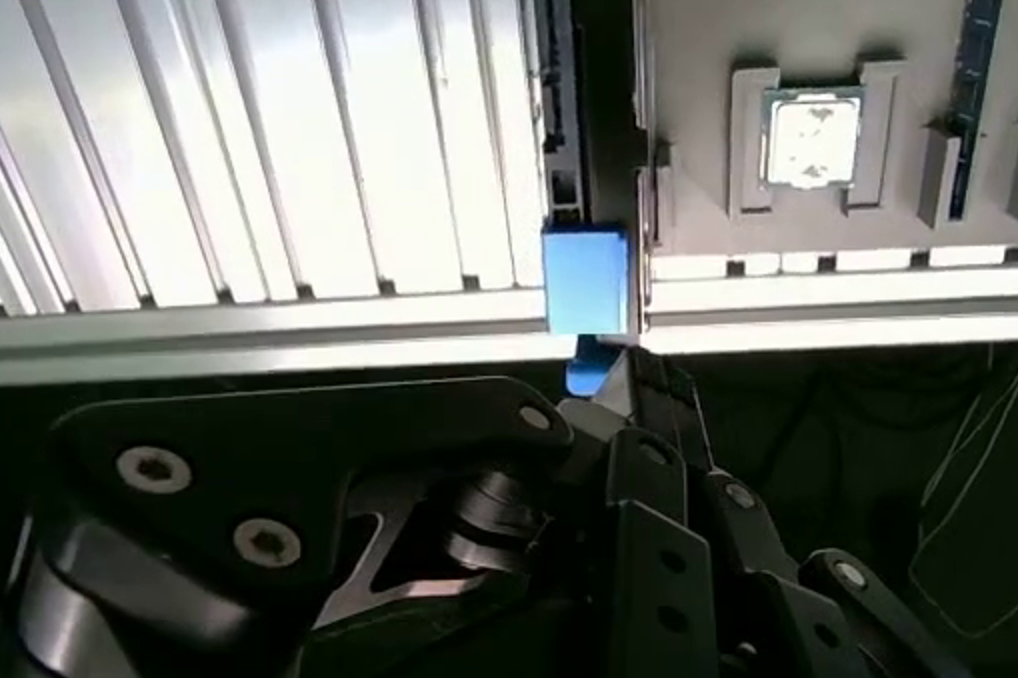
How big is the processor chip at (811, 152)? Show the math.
True size ~ 3.5 cm
Edges: (810, 189), (813, 91)
Size in the image = sqrt((813 - 810)**2 + (189 - 91)**2) = 98 px
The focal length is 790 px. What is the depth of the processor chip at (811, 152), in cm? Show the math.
Depth = focal length * true size / size in the image = 790 * 3.5 / 98 = 28.2 cm
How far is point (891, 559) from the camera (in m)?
1.467
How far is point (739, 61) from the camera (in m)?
0.299
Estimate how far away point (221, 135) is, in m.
0.334
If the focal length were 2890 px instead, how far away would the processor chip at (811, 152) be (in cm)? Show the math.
Depth = focal length * true size / size in the image = 2890 * 3.5 / 98 = 103.2 cm
